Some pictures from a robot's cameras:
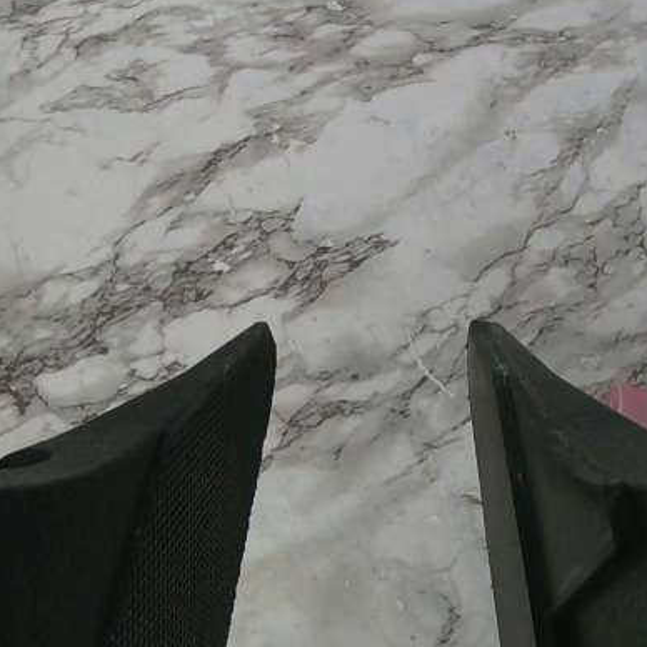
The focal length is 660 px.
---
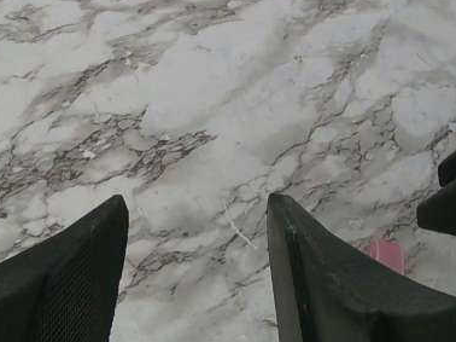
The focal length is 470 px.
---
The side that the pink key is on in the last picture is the right.
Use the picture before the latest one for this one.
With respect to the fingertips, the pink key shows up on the right side of the frame.
